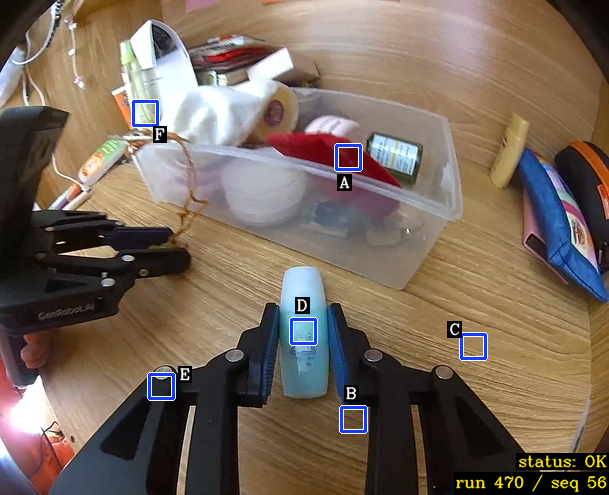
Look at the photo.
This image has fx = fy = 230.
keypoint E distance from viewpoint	57 millimetres
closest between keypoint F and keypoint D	keypoint D
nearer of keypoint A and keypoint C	keypoint A
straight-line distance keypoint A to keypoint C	136 millimetres
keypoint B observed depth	96 millimetres
